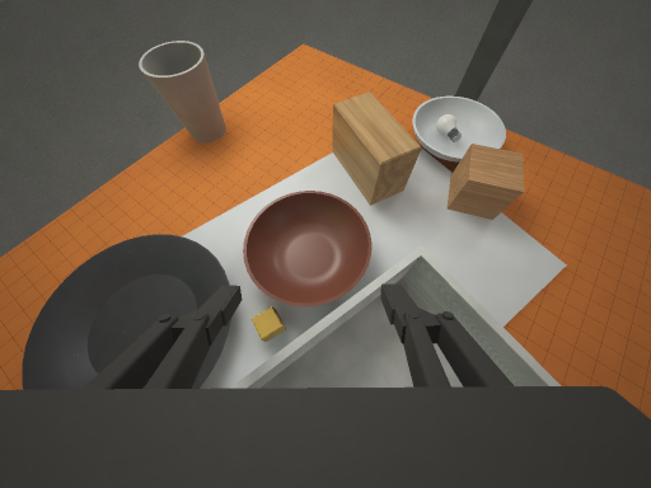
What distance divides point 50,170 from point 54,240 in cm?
191.8

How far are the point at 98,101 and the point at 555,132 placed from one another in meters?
3.131

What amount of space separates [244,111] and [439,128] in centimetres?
26.9

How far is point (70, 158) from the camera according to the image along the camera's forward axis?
1575 millimetres

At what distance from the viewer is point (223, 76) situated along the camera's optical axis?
6.294 feet

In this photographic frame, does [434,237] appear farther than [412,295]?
Yes

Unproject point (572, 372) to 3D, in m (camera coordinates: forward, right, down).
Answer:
(0.213, 0.209, 0.109)

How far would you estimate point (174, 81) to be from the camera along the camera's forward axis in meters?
0.256

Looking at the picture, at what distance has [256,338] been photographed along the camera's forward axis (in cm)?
22.6

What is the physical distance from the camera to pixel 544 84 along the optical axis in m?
1.823

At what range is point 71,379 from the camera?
0.205 m

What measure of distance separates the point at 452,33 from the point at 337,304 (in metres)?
2.852

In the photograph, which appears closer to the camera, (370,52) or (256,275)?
(256,275)

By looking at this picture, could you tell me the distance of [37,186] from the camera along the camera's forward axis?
148.2 cm

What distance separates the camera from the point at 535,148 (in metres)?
0.324

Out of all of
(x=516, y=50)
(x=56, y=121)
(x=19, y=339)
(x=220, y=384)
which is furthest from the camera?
(x=516, y=50)

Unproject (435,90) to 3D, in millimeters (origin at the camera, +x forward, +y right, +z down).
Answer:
(1810, 792, -1103)
